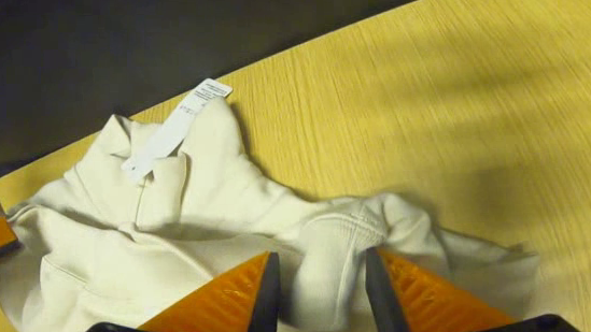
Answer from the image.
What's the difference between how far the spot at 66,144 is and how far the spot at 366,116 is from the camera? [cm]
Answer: 17.0 centimeters.
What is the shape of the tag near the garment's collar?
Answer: The tag is a long, narrow strip.
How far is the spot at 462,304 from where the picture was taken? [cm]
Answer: 9.1 centimeters.
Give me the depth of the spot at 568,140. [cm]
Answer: 19.4 centimeters.
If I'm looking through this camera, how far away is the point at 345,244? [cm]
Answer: 14.8 centimeters.
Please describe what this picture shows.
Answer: A cream-coloured garment with a white tag lies on a light wooden surface, with black and orange gripper fingers visible at the bottom of the picture.
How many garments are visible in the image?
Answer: One garment is visible.
